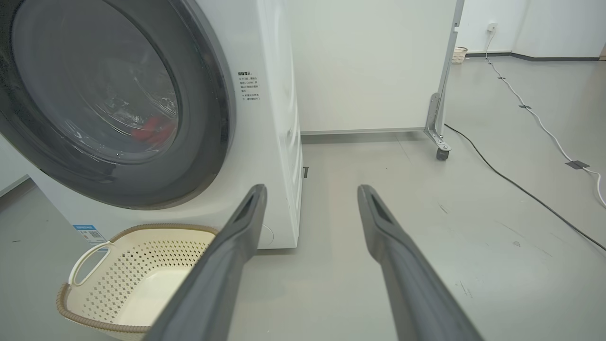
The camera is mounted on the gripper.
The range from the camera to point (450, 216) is sixty-eight centimetres.
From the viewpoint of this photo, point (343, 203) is seventy-six centimetres away.
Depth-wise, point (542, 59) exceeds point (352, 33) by one hundred twenty-one centimetres.
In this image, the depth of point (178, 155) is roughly forty-one centimetres.
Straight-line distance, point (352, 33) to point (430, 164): fifty-seven centimetres.
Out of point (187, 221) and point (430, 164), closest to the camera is point (187, 221).
